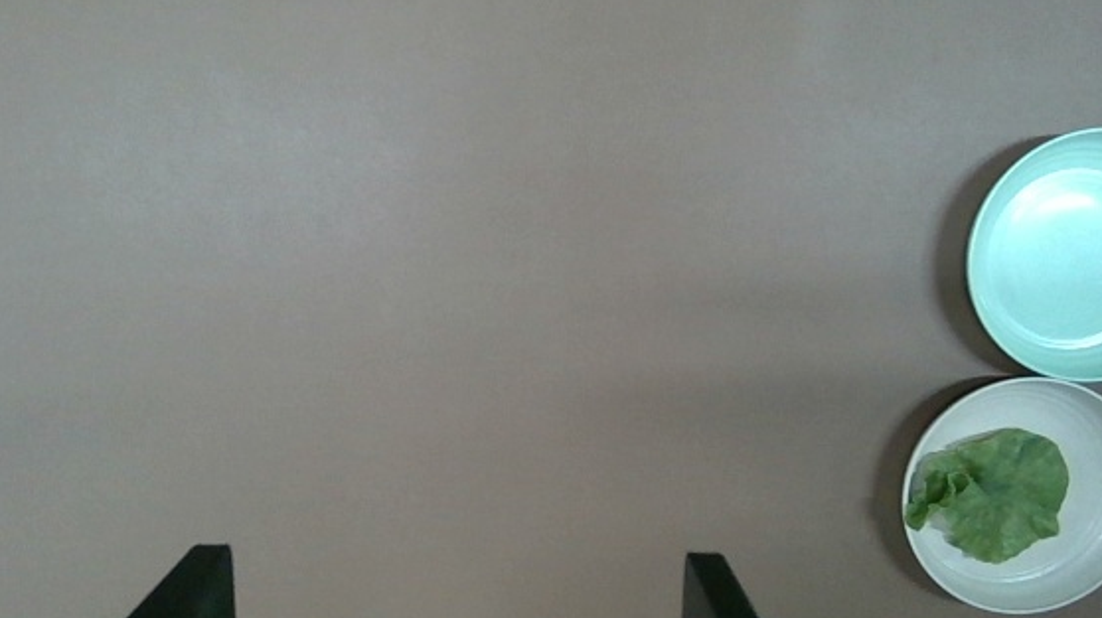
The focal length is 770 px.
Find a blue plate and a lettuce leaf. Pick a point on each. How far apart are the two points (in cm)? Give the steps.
Blue plate: pixel (1051, 233), depth ≈ 60.7 cm
Lettuce leaf: pixel (990, 490), depth ≈ 62.3 cm
Offset across the image ≈ 21.3 cm
Depth offset = 62.3 - 60.7 = 1.6 cm
Straight-line distance = √(offset across the image² + depth offset²) = √(21.3² + 1.6²) = 21.4 cm
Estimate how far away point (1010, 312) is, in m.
0.612
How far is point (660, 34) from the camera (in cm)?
59.9
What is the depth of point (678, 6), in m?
0.596
